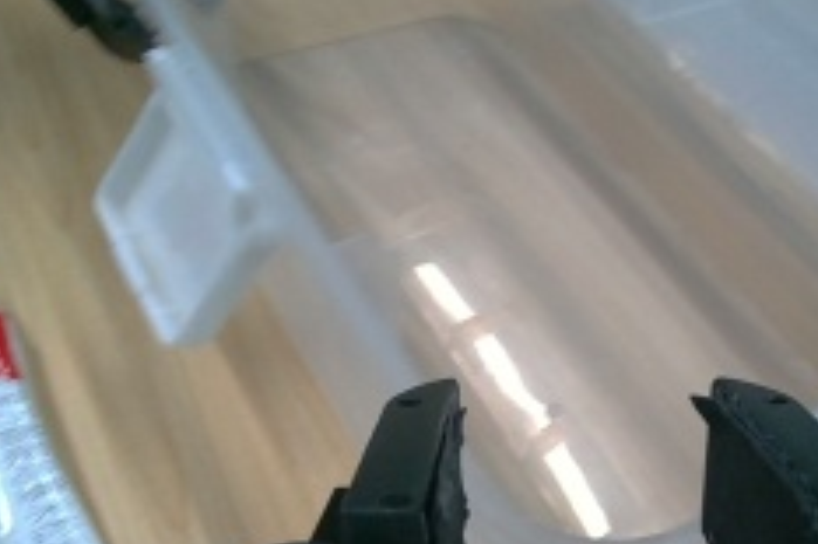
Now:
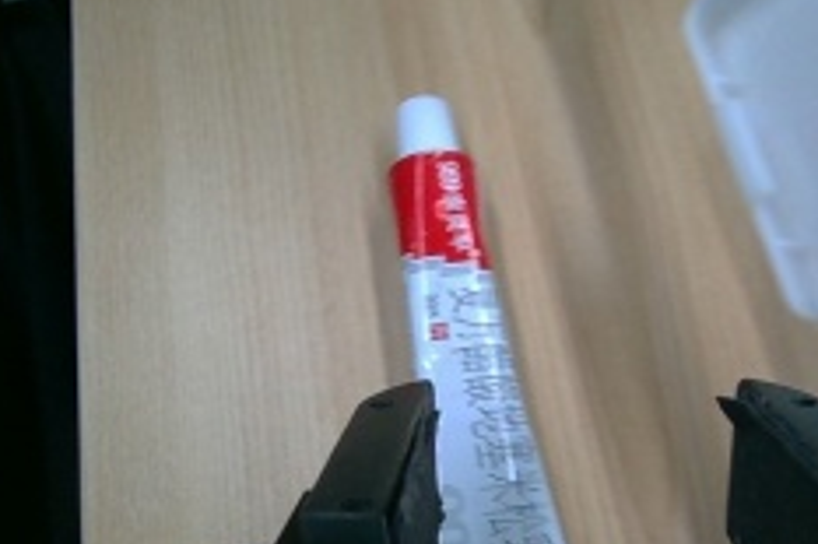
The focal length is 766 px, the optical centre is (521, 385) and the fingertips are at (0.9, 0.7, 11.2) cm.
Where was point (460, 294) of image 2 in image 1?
out of view
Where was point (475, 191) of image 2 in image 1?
[7, 334]
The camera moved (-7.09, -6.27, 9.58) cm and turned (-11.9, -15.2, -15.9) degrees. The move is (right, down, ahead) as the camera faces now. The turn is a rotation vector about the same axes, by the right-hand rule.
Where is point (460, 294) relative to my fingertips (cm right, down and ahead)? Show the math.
Same point in image 1: out of view, so can't triangulate
Depth ≈ 15.9 cm
Right of the camera = (x − centre x) × depth / focal length = (460 − 521) × 15.9 / 766 = -1.3 cm
Down from the camera = (y − centre y) × depth / focal length = (294 − 385) × 15.9 / 766 = -1.9 cm
From the fingertips = (right, down, depth) − fingertips = (-1.3, -1.9, 15.9) − (0.9, 0.7, 11.2) = (-2.2, -2.6, 4.7) cm
Between the fingers? no
